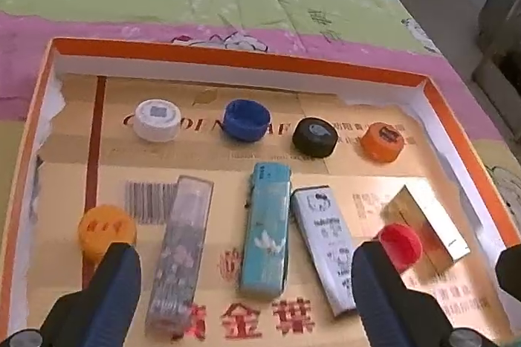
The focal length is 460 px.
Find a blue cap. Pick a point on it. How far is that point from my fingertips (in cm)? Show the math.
Where the fingertips would meet: at (247, 251), depth: about 13.1 cm
Blue cap: at (247, 121), depth: about 30.6 cm
Forward = object depth - fingertip depth = 30.6 - 13.1 = 17.5 cm
Right of the fingertips: about 0.0 cm
Down from the fingertips: about -4.2 cm
Distance = sqrt(forward^2 + right^2 + down^2) = sqrt(17.5^2 + 0.0^2 + (-4.2)^2) = 18.0 cm
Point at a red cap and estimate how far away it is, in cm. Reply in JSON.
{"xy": [404, 249], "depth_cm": 25.6}
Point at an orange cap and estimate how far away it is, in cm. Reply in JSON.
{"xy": [103, 225], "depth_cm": 21.5}
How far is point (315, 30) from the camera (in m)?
0.435
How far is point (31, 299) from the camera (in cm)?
19.1
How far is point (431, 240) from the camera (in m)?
0.264
